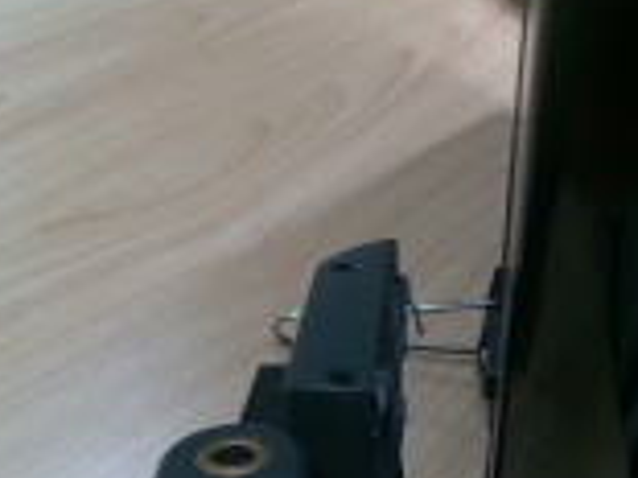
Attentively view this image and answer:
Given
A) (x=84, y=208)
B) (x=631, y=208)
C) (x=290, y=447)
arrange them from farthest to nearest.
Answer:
(x=84, y=208), (x=290, y=447), (x=631, y=208)

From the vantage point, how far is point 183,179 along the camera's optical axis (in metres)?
0.33

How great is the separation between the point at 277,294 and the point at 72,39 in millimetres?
140

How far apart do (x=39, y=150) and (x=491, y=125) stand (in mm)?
184

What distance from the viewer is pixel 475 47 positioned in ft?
1.39

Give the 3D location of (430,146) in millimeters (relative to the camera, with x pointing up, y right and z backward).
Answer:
(38, 46, -370)

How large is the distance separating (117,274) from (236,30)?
14.1cm

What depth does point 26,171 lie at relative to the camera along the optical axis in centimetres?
31.5

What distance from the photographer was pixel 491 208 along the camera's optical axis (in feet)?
1.16

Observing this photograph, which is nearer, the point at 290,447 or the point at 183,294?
the point at 290,447

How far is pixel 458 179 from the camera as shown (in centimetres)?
36.1

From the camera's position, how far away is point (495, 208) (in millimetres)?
354

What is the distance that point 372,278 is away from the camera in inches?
4.08

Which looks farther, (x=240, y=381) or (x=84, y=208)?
(x=84, y=208)

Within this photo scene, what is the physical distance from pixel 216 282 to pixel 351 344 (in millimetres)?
217

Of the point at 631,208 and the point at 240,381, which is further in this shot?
the point at 240,381

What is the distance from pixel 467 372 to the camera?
298mm

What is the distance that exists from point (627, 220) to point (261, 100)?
31.9 cm

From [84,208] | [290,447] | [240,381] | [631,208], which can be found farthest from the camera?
[84,208]

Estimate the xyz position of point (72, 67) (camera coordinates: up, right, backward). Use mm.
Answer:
(64, -92, -353)

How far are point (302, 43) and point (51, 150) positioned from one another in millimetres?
124

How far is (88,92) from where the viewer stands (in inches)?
13.62

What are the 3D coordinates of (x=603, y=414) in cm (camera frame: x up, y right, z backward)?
(-1.3, 2.1, -6.4)
